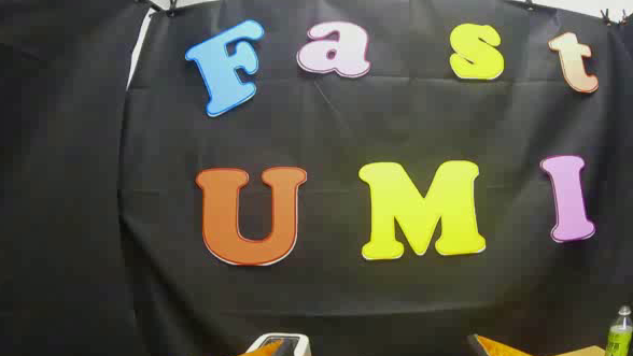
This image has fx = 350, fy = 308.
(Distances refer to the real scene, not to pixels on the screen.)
Quick check: how far is the point at (428,216) from the point at (184,225)? Use a full sentence.
The point at (184,225) lies at a distance from the point at (428,216) of about 27.1 inches.

Not the pixel distance, the real one: how far is the point at (281,297) from the point at (567,79)? Use a full sentence.
The distance from the point at (281,297) to the point at (567,79) is 45.8 inches.

Does the point at (281,297) fall at a range of less than 85 inches from the camera? (yes/no)
Yes.

Find out if the point at (596,3) is farther than 30 inches from the camera
(yes/no)
Yes.

i need the depth for the point at (428,216)
Use a full sentence.
From where the picture was taken, the point at (428,216) is about 34.6 inches away.

What's the spatial distance between the point at (185,147) and the point at (353,60)? Use a full sentence.
The segment joining the point at (185,147) and the point at (353,60) has a length of 22.9 inches.

depth of the point at (184,225)
Use a full sentence.
The depth at the point at (184,225) is 37.0 inches.

I'd like the distance from the camera to the point at (353,60). Use a full sentence.
Seen from the camera, the point at (353,60) lies at a depth of 38.7 inches.

